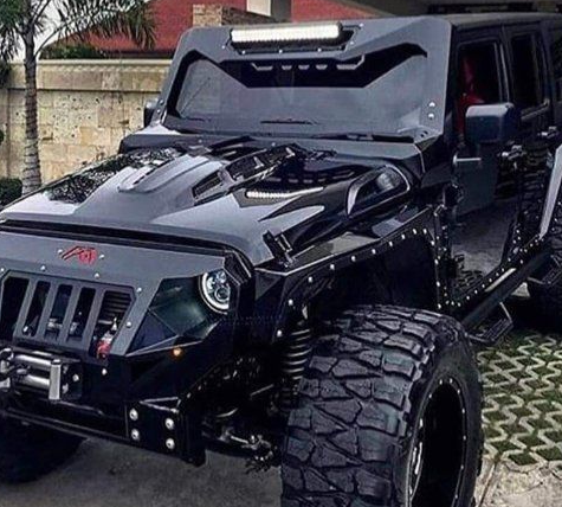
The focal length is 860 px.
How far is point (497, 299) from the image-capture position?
4.45 m

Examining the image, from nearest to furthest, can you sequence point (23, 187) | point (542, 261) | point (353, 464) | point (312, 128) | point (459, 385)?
point (353, 464) → point (459, 385) → point (312, 128) → point (542, 261) → point (23, 187)

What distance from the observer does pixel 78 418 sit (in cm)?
276

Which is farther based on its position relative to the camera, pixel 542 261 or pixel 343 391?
pixel 542 261

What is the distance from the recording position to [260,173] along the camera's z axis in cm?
324

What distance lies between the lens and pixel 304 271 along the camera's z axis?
2.71 m

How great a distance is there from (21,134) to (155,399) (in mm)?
8591

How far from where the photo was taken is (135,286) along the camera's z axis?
102 inches

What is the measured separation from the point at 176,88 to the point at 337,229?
1.70m

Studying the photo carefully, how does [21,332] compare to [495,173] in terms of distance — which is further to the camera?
[495,173]

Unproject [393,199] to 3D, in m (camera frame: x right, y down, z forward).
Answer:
(0.44, -0.21, 3.36)

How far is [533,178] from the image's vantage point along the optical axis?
473cm

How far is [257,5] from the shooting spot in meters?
8.44

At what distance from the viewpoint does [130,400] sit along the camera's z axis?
2.58 m

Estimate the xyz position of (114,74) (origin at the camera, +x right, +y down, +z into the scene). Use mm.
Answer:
(-1852, -1990, 9485)

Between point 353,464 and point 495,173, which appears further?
point 495,173

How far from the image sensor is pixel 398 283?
346 cm

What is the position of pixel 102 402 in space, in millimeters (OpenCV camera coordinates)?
(-549, 456, 2620)

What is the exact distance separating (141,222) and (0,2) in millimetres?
6827

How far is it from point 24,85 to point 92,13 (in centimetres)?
184

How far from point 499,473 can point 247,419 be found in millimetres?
1406

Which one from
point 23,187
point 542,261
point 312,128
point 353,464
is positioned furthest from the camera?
point 23,187

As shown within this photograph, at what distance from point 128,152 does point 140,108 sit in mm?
5562
